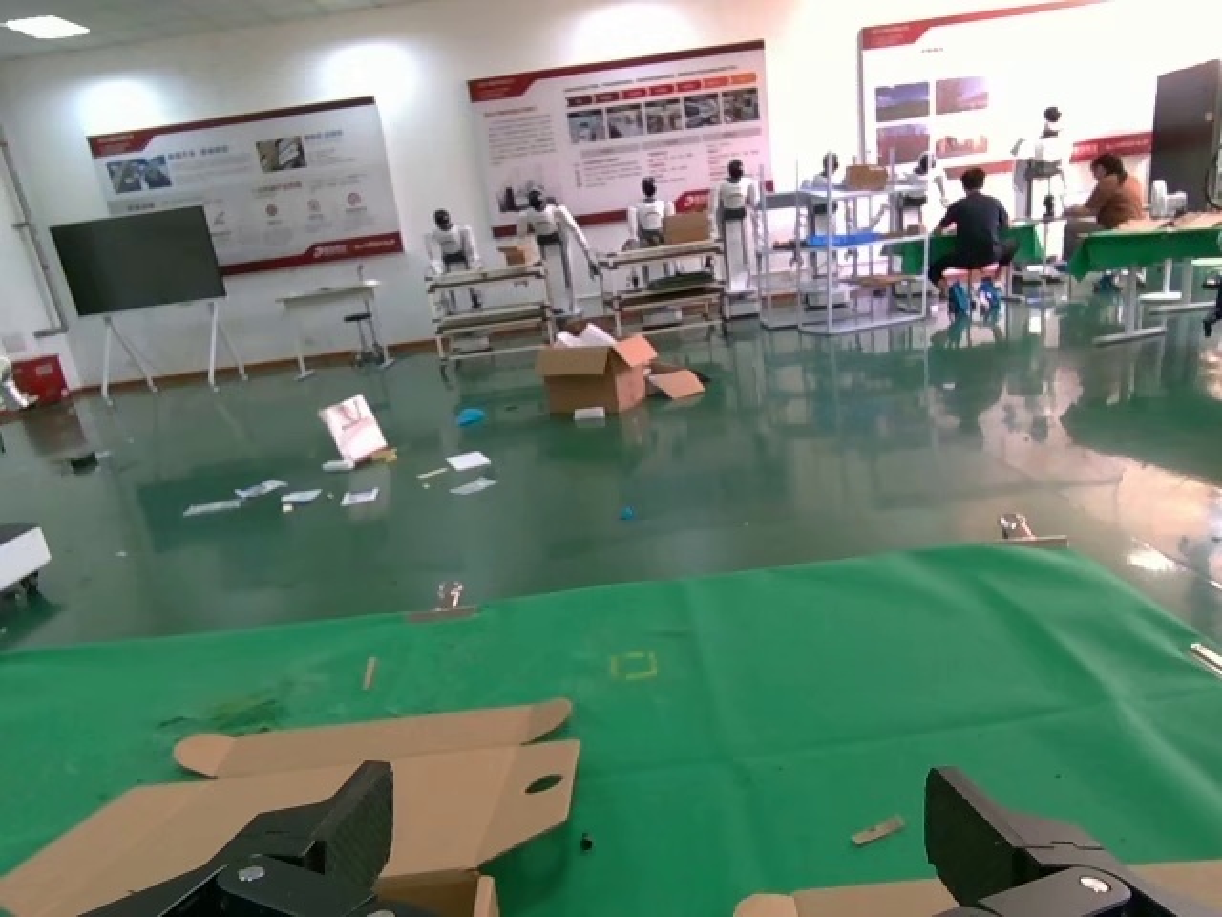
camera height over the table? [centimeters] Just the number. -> 33.8
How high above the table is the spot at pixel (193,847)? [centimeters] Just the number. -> 2.8
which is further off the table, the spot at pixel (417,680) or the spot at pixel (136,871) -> spot at pixel (136,871)
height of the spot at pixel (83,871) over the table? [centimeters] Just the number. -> 3.6
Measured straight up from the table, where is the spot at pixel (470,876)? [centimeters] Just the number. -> 4.6
